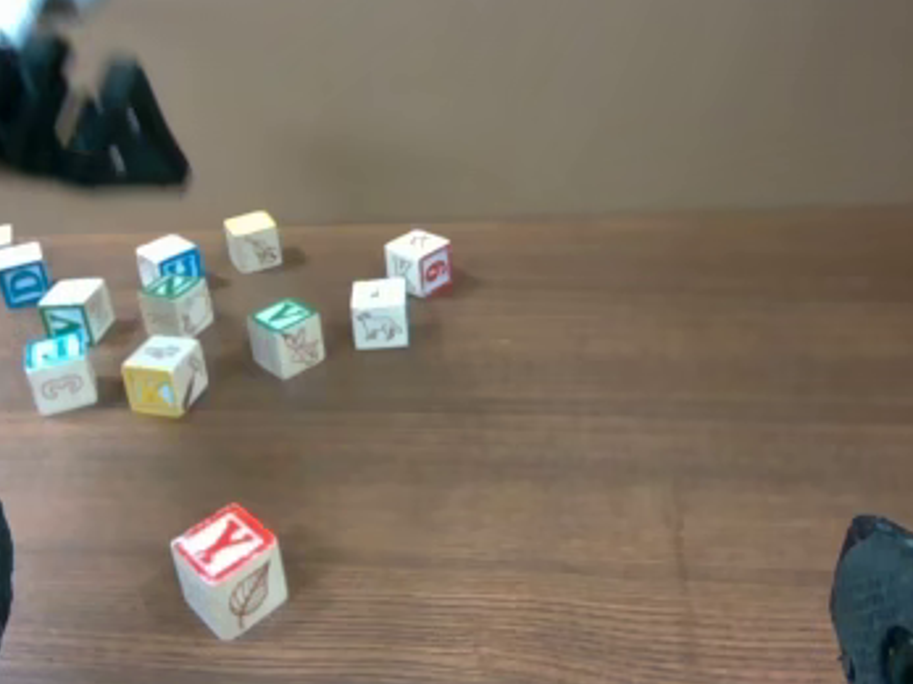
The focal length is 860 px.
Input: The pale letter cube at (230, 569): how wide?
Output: 0.038 meters.
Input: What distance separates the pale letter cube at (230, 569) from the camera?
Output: 0.305 meters.
